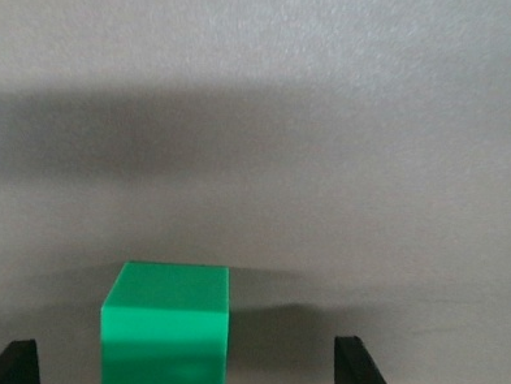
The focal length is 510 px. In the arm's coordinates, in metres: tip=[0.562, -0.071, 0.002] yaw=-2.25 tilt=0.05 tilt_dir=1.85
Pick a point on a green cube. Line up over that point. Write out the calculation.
Green cube: pixel (163, 310)
Where the gripper would land: (187, 346)
Gap right in the picture: about -0.004 m
Gap up in the picture: about 0.027 m
Picture right, in the arm's axes = (cos(yaw), sin(yaw)) = (cos(-2.25), sin(-2.25)) = (-0.628, -0.778)
Picture up, in the arm's axes = (-sin(yaw), cos(yaw)) = (0.778, -0.628)
Move = gap right * picture right + gap up * picture up = -0.004 * (-0.628, -0.778) + 0.027 * (0.778, -0.628) = (0.024, -0.014) m
Goal = tip + move = (0.562, -0.071) + (0.024, -0.014) = (0.586, -0.085) m
Length of the move = sqrt(0.024^2 + (-0.014)^2) = 0.028 m
Lined up already (within 0.02 m)? 0.028 >= 0.02, so no
